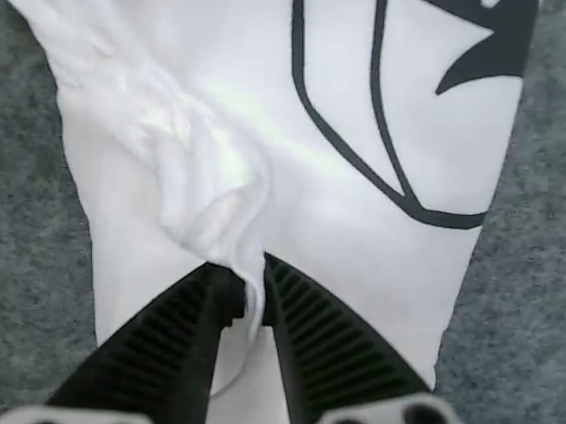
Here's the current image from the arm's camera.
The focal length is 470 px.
pixel 206,361 depth estimate	10.4 cm
more distant of pixel 78,318 / the white shirt seen at 257,115	Pixel 78,318
pixel 480,346 depth estimate	17.2 cm
